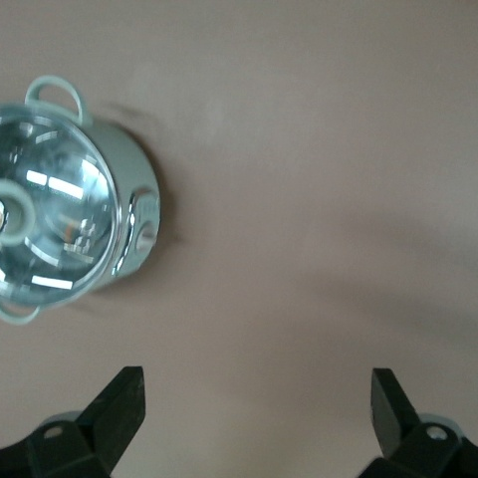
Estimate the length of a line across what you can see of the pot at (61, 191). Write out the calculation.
Actual size: about 23.2 cm
Opposite edges: (0, 104), (89, 290)
Size in the image = sqrt((89 - 0)^2 + (290 - 104)^2) = 206 px
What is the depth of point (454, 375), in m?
0.593
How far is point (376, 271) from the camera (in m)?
0.573
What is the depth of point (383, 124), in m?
0.535
